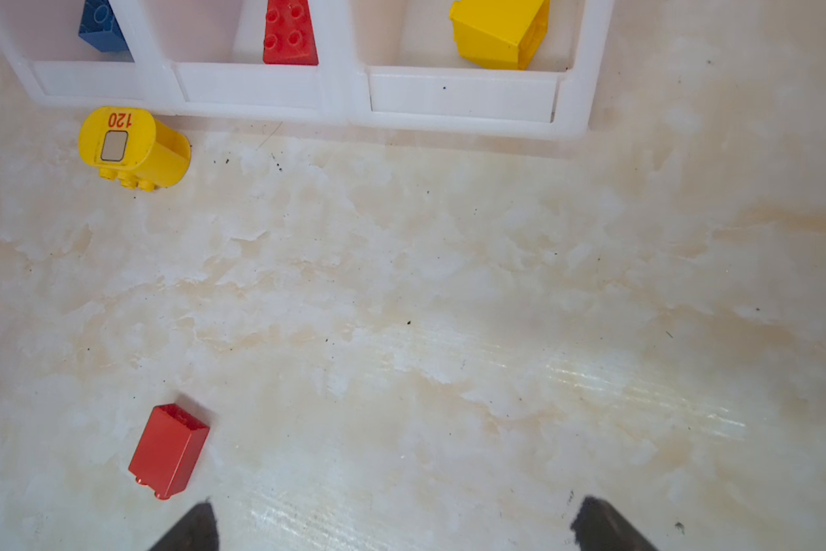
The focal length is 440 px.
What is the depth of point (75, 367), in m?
0.301
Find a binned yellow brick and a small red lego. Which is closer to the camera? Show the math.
Binned yellow brick: at (498, 17), depth ~ 21.7 cm
Small red lego: at (171, 442), depth ~ 25.4 cm
Depths: 21.7 < 25.4
Closer to the camera: binned yellow brick
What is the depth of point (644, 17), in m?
0.231
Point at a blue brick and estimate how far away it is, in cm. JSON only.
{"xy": [97, 30], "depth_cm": 31.4}
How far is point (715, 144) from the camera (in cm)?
21.3
